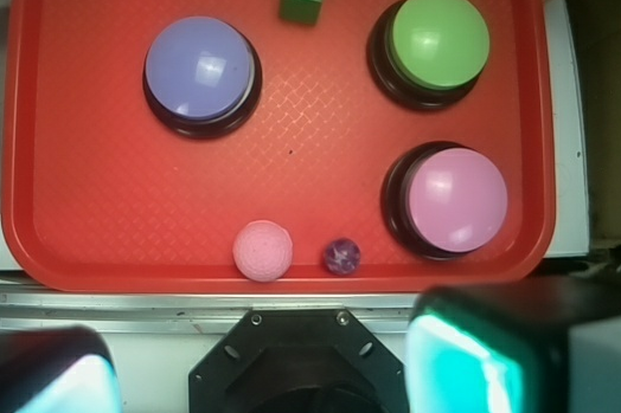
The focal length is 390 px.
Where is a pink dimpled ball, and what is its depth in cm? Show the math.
Pixel: (262, 250)
Edge pixels: (263, 220), (263, 282)
Size in pixels = 282 - 220 = 62 px
True size ~ 4.2 cm
Distance from the camera = focal length * true size / size in pixels = 390 * 4.2 / 62 = 26.4 cm
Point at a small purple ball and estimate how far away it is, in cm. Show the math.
Pixel: (343, 257)
Edge pixels: (341, 238), (341, 276)
Size in pixels = 276 - 238 = 38 px
True size ~ 2.7 cm
Distance from the camera = focal length * true size / size in pixels = 390 * 2.7 / 38 = 27.7 cm
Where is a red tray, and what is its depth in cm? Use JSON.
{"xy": [84, 217], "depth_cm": 28.5}
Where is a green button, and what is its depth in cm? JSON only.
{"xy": [439, 38], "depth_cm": 26.2}
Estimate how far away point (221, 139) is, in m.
0.290
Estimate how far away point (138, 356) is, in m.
0.283
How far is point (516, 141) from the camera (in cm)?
29.4
